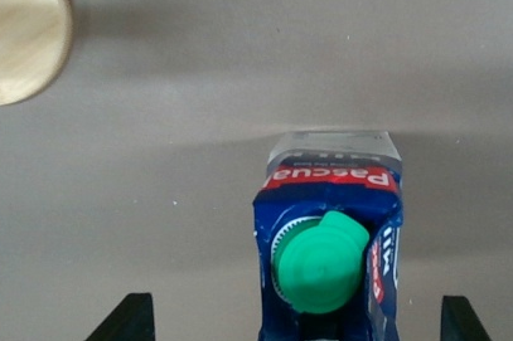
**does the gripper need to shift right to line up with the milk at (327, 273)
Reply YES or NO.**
YES

